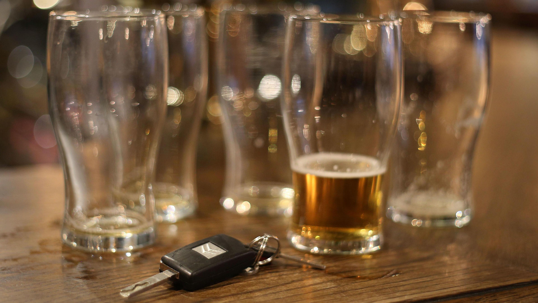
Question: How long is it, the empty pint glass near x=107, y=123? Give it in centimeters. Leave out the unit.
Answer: 14.0

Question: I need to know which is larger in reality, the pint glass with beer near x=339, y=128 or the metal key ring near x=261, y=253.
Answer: pint glass with beer

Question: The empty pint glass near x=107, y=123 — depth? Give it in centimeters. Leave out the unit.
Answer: 51.2

